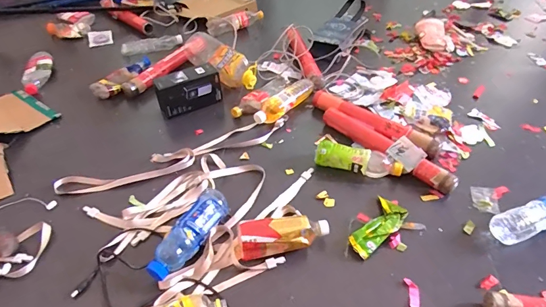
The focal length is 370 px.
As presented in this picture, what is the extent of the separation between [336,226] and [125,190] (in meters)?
0.498

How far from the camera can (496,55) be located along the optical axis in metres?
1.261

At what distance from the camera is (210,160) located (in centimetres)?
94.3

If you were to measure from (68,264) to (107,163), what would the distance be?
38.6 cm

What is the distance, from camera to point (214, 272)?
2.372 feet

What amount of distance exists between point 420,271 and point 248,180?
42.0 cm

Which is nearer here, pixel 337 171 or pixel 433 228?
pixel 433 228

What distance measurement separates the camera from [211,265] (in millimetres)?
728

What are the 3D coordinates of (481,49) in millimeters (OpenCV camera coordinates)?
(721, -361, 1286)

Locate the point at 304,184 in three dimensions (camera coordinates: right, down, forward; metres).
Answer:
(0.074, 0.072, 0.877)

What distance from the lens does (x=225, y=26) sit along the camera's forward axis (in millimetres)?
1419

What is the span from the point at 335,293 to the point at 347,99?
597 millimetres

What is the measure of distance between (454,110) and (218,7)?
3.490 feet

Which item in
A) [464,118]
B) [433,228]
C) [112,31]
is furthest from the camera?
[112,31]

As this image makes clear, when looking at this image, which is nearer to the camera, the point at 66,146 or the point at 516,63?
the point at 66,146

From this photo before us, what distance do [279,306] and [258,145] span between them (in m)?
0.435

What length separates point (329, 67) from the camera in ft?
3.906

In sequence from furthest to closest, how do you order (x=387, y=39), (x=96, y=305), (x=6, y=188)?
(x=387, y=39) → (x=6, y=188) → (x=96, y=305)

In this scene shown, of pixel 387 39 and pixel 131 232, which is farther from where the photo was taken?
pixel 387 39

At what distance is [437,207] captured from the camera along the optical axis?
821mm

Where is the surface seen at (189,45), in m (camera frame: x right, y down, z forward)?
(-0.287, -0.371, 1.282)

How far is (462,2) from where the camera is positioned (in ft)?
5.034

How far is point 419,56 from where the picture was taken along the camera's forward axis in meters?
1.252
